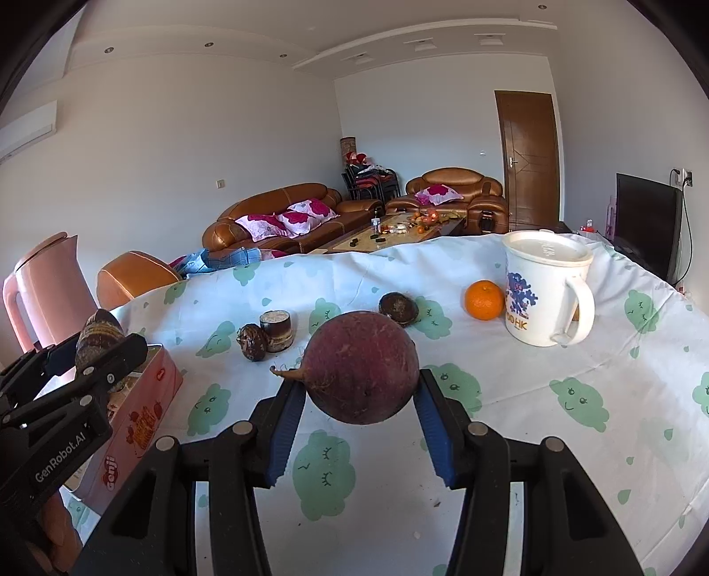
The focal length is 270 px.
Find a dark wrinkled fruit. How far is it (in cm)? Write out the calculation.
Location: (252, 339)
Endpoints: (245, 324), (261, 360)
Apparent span = √((261 - 245)² + (360 - 324)²) = 39 px
Actual span ≈ 4.1 cm
Distance from the camera = focal length × actual span / apparent span = 270 × 4.1 / 39 = 28.4 cm
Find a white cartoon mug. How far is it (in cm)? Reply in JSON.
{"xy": [547, 266], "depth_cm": 18.5}
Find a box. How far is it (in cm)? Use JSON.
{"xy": [138, 405], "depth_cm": 17.8}
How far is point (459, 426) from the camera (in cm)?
7.7
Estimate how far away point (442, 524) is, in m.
0.11
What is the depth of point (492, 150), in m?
3.10
